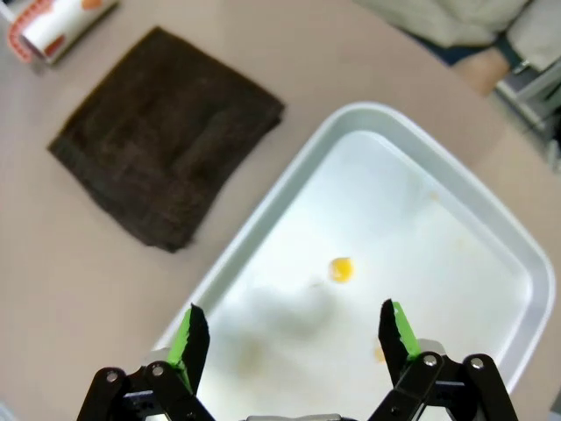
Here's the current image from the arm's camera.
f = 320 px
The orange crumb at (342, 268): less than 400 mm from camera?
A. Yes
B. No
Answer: A
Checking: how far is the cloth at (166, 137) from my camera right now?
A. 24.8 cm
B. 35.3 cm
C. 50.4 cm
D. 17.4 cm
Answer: A
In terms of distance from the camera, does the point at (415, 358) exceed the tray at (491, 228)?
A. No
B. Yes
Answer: A
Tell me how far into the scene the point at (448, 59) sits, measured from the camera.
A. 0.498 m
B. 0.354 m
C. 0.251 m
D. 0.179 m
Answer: B
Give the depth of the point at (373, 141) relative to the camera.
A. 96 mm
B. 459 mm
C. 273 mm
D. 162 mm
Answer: C
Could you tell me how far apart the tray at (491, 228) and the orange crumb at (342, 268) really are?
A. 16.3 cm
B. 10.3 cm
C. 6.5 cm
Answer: A
